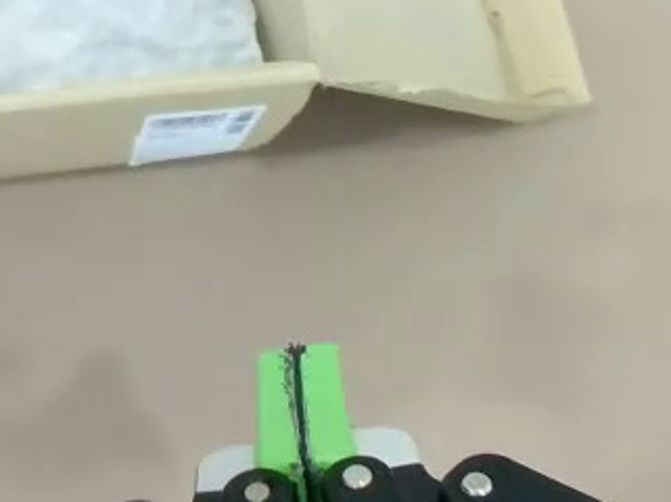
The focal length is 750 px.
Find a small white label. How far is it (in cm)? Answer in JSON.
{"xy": [199, 132], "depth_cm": 31.9}
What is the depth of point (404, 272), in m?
0.405
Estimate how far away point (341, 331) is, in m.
0.389
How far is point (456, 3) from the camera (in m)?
0.411
